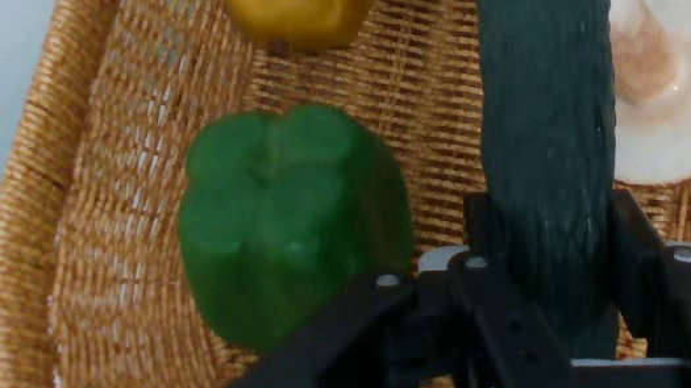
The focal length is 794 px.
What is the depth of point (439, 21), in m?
0.32
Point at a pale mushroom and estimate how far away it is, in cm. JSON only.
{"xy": [690, 89], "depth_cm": 25.5}
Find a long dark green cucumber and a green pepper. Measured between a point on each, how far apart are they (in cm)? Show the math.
Long dark green cucumber: pixel (539, 56), depth: about 16.7 cm
Green pepper: pixel (293, 216), depth: about 21.9 cm
Difference across the image: about 7.1 cm
Depth difference = 21.9 - 16.7 = 5.2 cm
Distance = sqrt(difference across the image^2 + depth difference^2) = sqrt(7.1^2 + 5.2^2) = 8.8 cm
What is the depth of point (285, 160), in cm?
22.9
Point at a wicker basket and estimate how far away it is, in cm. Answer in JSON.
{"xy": [94, 162], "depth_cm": 29.7}
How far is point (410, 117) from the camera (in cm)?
31.4
